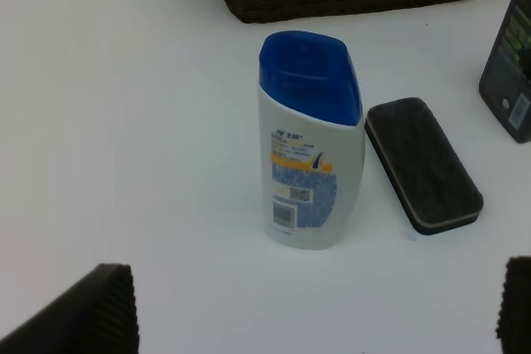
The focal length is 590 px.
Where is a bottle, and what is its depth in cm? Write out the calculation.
Location: (308, 141)
Opposite edges: (261, 142), (365, 137)
Span in pixels = √((365 − 261)² + (142 − 137)²) = 104 px
Real span ≈ 5.6 cm
Depth = focal length × real span / span in pixels = 590 × 5.6 / 104 = 31.8 cm
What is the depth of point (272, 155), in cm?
32.7
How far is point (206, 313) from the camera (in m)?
0.373
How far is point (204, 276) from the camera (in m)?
0.387
